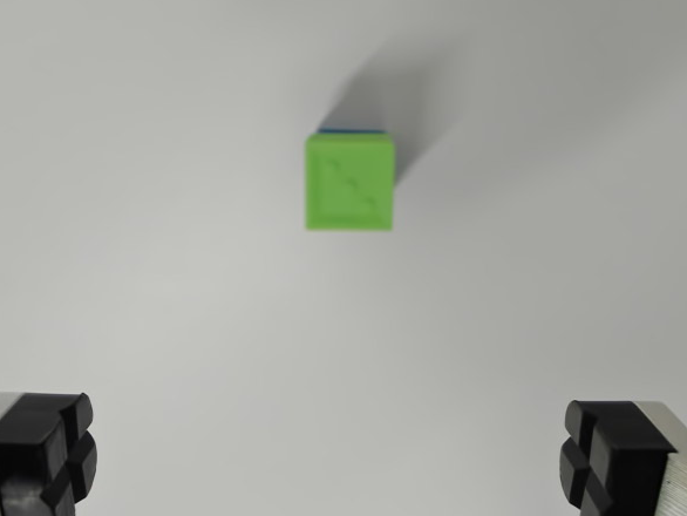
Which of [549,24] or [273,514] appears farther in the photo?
[273,514]

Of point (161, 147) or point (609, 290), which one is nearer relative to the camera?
point (161, 147)

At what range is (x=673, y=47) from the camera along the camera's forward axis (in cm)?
43.3

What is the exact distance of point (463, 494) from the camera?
0.546 meters

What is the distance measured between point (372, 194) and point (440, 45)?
0.485 feet

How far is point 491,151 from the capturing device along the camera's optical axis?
1.494 feet

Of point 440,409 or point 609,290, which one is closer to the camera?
point 609,290

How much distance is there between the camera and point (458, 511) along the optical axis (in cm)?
55.2

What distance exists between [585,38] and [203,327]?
1.218 feet

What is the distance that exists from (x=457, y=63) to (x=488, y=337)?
22.2 centimetres

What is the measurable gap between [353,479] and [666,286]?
31.4 cm

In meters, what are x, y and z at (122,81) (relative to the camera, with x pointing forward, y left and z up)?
(0.442, 0.164, 0.131)

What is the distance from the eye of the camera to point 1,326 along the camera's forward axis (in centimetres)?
50.2

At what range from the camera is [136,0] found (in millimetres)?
426

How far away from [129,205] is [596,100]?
0.365 meters

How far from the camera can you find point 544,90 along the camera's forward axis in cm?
44.2

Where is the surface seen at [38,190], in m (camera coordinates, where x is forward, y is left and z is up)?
(0.467, 0.239, 0.053)

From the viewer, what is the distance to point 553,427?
0.524 m

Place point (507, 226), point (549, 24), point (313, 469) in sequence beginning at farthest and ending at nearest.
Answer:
point (313, 469) > point (507, 226) > point (549, 24)

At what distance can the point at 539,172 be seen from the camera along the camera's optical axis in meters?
0.460

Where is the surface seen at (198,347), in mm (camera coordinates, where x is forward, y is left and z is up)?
(506, 123, -76)

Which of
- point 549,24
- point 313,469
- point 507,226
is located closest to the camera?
point 549,24

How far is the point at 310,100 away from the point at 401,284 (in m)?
0.163
